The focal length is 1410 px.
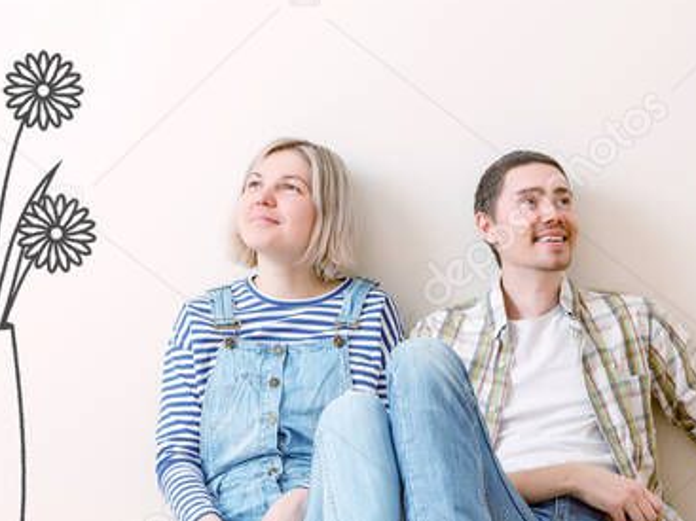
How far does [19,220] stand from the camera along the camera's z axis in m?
2.31

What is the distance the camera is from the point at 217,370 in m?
2.10

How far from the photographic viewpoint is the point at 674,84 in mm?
2227

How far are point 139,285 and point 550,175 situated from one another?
2.26 ft

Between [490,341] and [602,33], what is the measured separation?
54cm

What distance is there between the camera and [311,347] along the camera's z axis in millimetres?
2089

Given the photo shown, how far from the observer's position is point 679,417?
2.18 meters

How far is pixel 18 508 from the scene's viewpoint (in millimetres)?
2308

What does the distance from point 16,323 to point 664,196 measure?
1.06m

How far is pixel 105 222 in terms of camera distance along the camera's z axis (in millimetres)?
2304

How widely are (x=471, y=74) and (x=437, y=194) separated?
0.20 metres

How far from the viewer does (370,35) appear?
226cm

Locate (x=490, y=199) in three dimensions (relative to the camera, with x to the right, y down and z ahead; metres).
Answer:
(0.22, -0.09, 2.14)

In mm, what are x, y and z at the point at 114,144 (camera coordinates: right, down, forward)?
(-371, -185, 2299)

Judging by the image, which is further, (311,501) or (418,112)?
(418,112)

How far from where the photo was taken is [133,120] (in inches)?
90.4

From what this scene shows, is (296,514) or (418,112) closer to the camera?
(296,514)

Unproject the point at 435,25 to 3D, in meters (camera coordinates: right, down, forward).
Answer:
(0.14, -0.37, 2.26)

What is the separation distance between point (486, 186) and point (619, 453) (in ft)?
1.49

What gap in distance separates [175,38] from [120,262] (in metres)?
0.37
